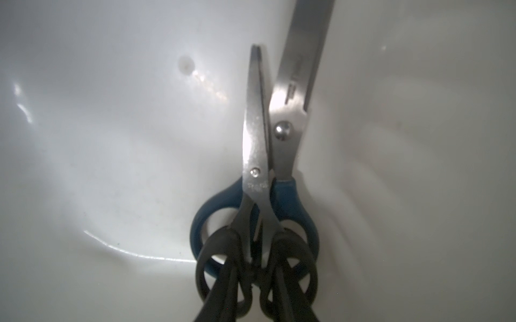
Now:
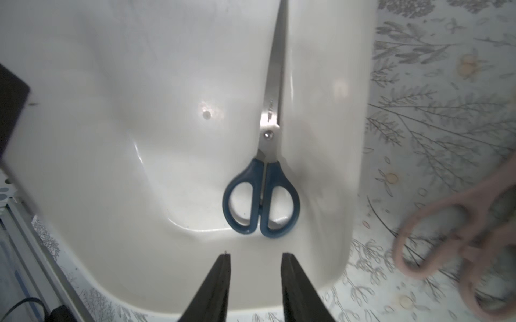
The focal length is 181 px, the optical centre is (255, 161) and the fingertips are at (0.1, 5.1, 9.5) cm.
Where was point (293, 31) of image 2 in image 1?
out of view
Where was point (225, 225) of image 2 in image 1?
[183, 257]
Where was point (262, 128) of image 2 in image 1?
[272, 115]
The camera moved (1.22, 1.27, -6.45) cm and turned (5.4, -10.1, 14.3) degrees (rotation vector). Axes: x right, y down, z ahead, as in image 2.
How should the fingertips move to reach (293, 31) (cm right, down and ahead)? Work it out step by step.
In image 1: out of view, so can't triangulate
Depth ≈ 12.2 cm
Right of the camera ≈ 2.6 cm
Down from the camera ≈ -8.1 cm
Offset = (right, down, depth) − fingertips = (2.6, -8.1, 12.2) − (0.1, 5.1, 9.5) = (2.5, -13.2, 2.7) cm
If I closed now, would that point be between the fingertips? no
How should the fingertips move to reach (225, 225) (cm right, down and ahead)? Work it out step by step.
In image 1: (183, 257)
Lens distortion: small
With the camera's turn undone = (183, 257) rotated by (-5.4, 10.1, -14.3) degrees = (242, 287)
Shift in y = 287 − 225 = 62 px
Pixels from centre = 287 − 161 = 126 px
Depth = (focal length × move down − pixels from centre × move ahead) ÷ shift = (181 × 1.27 − 126 × (-6.45)) ÷ 62 = (229.87 − (-812.7)) ÷ 62 = 1042.57 ÷ 62 = 16.8 cm
Right of the camera ≈ -2.7 cm
Down from the camera ≈ 5.6 cm
Offset = (right, down, depth) − fingertips = (-2.7, 5.6, 16.8) − (0.1, 5.1, 9.5) = (-2.8, 0.5, 7.3) cm
If I closed now, would that point be between the fingertips? no
